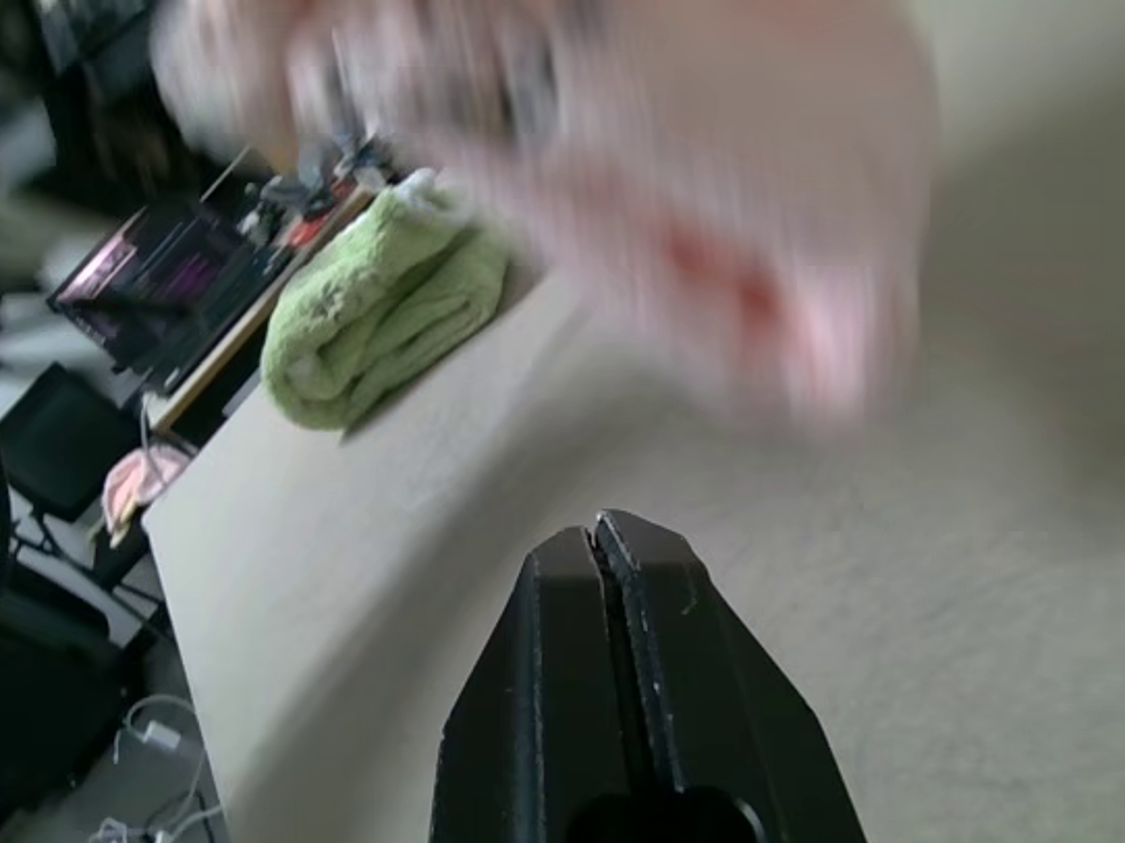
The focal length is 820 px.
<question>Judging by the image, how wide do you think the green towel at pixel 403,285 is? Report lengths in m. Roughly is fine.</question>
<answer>0.14 meters.</answer>
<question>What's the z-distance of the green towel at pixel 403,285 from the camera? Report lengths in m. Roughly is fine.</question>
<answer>0.43 meters.</answer>
